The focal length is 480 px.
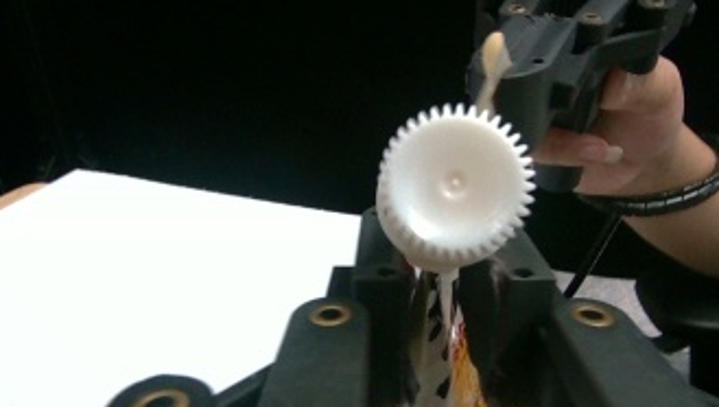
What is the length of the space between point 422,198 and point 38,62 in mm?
1533

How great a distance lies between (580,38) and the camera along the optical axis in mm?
141

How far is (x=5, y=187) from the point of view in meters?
1.415

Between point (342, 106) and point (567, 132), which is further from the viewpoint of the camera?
point (342, 106)

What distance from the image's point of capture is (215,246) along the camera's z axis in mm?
483

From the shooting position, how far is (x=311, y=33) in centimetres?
111.7

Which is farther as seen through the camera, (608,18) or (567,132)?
(567,132)

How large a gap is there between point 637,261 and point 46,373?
4.633ft

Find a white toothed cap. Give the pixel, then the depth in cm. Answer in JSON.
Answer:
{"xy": [455, 187], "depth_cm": 7.4}

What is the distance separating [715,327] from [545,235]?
101.3 centimetres

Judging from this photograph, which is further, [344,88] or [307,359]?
[344,88]

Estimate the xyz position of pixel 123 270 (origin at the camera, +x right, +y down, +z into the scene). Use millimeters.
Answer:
(-212, 61, 438)

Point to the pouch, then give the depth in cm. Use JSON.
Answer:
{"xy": [440, 390], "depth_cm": 8.4}

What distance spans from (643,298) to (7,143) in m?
1.576

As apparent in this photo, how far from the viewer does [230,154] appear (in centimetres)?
133.0

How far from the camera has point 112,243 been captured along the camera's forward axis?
0.475m

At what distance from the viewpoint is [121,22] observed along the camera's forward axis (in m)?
1.245

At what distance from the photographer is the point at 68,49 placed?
1305mm

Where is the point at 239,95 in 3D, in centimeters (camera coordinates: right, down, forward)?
(-30.2, -27.3, 123.9)
